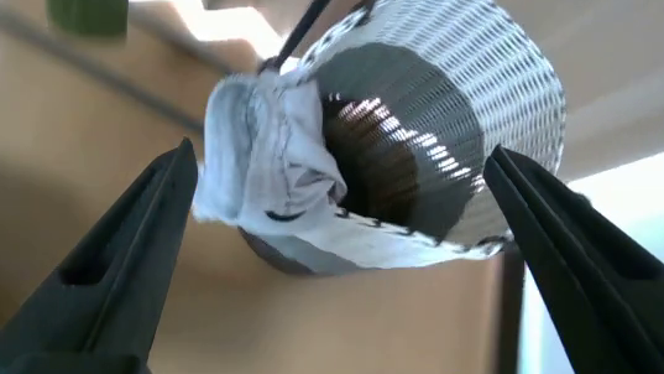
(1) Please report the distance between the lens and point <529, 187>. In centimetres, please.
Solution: 11.1 centimetres
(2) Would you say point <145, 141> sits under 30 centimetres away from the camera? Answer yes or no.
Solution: no
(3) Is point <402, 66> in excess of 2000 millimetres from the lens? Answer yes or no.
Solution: no
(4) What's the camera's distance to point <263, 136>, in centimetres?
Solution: 30.6 centimetres
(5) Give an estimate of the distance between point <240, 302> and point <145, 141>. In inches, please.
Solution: 13.2 inches
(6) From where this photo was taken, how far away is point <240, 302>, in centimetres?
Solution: 69.1 centimetres
